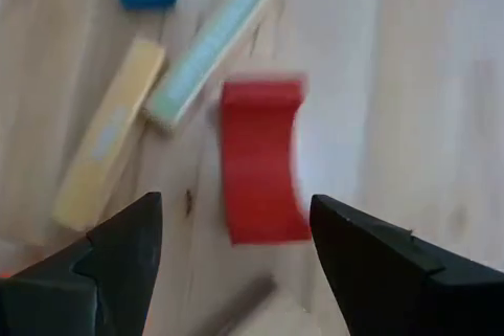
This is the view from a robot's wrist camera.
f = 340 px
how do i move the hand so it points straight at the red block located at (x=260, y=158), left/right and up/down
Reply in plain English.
11mm right and 5mm up should do it.
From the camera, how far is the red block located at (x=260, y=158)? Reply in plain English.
The camera is 136mm from the red block located at (x=260, y=158).
